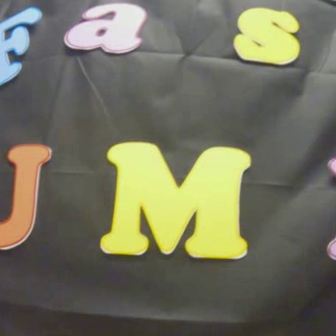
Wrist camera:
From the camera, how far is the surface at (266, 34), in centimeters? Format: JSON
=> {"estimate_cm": 81.7}
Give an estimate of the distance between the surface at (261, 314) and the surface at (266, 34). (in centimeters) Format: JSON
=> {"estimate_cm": 89.8}
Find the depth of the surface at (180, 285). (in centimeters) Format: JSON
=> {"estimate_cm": 68.4}
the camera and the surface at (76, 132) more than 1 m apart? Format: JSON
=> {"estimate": false}
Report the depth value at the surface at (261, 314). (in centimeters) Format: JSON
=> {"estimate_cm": 64.4}
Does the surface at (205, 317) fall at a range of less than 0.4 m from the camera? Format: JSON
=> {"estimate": false}
